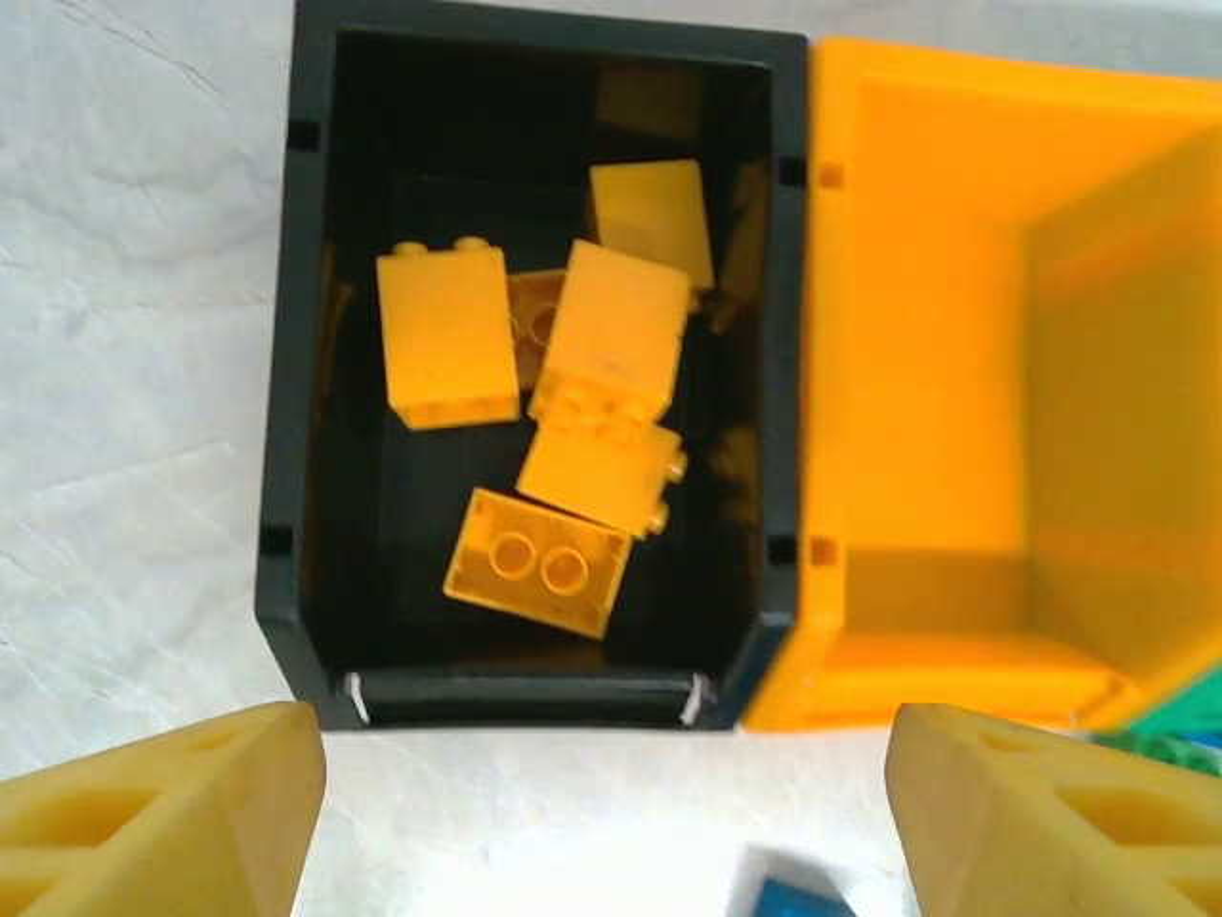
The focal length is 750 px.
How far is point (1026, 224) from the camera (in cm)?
25.6
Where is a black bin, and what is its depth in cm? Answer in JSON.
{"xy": [447, 123], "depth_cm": 20.7}
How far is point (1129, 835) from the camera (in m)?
0.07
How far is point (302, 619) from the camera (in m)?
0.16
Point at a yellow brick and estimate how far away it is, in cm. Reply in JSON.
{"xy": [541, 564], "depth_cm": 22.0}
